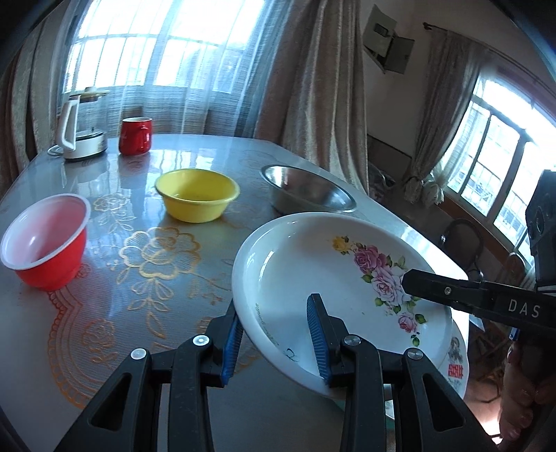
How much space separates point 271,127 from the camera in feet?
3.360

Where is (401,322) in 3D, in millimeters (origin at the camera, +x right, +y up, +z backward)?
(93, -59, -130)

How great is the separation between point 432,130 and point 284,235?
7.398ft

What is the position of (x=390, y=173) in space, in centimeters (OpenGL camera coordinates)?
(126.7, 76.3, -203.3)

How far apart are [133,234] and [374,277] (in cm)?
25.7

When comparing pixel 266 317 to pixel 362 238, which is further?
pixel 362 238

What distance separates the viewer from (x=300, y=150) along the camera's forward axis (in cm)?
102.4

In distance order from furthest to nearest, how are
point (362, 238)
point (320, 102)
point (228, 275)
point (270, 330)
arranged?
point (320, 102)
point (228, 275)
point (362, 238)
point (270, 330)

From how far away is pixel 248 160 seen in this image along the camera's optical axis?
56.9 cm

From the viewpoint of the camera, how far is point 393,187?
6.402 ft

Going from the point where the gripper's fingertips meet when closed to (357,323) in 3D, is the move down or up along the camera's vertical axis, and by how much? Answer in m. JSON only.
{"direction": "down", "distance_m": 0.020}

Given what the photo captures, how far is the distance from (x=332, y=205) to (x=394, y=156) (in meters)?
2.149

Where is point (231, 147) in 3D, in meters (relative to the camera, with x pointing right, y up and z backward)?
(-0.145, 0.308, -0.637)

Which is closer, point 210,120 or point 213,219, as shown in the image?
point 213,219

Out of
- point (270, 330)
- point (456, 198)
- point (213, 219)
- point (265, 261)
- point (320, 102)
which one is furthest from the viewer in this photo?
point (456, 198)

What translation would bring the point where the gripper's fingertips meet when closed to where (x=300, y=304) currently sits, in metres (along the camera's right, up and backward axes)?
(0.016, -0.005, -0.004)

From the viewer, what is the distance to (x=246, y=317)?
0.093 meters

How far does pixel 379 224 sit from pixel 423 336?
1.316ft

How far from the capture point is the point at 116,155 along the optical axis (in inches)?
14.89

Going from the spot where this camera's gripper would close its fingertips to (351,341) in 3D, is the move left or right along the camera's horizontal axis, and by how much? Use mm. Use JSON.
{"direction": "right", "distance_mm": 30}

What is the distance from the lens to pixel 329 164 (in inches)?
44.18

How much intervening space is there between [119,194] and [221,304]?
0.819ft

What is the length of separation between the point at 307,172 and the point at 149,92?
873mm

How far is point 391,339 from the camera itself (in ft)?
0.399

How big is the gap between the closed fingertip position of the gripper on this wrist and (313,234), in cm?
6.5

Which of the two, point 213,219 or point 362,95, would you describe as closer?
point 213,219

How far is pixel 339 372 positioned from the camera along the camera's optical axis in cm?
6.4
